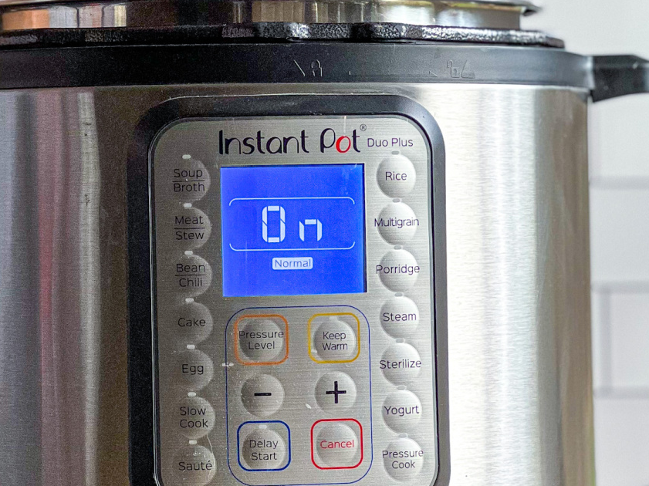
| the blue lcd display seen at <292, 230> width across | 4.9 cm. |
| distance from the blue lcd display seen at <292, 230> to the pressure cooker control panel seen at <295, 315> | 3.2 cm. |
| sensor-to-stainless steel pressure cooker seen at <248, 329> distance | 77.0 cm. |
